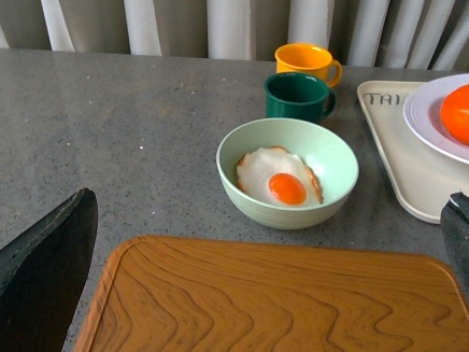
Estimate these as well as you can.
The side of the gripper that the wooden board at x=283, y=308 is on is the right.
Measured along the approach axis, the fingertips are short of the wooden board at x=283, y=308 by 124 mm.
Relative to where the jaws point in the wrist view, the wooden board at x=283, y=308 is 213 mm down.
